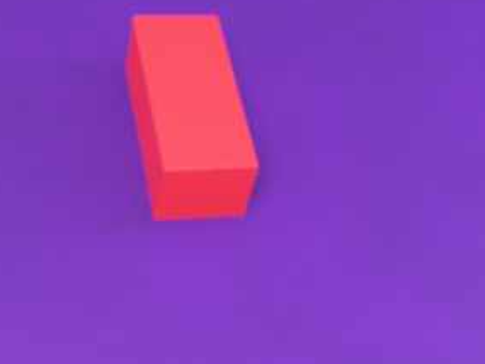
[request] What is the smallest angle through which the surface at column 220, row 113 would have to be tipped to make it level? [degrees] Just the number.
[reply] 0
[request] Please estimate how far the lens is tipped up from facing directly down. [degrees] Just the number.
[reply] 40
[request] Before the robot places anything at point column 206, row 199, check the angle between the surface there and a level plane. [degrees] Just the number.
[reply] 90
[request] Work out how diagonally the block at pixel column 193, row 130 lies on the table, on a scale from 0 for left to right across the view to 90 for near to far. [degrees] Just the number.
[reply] 78
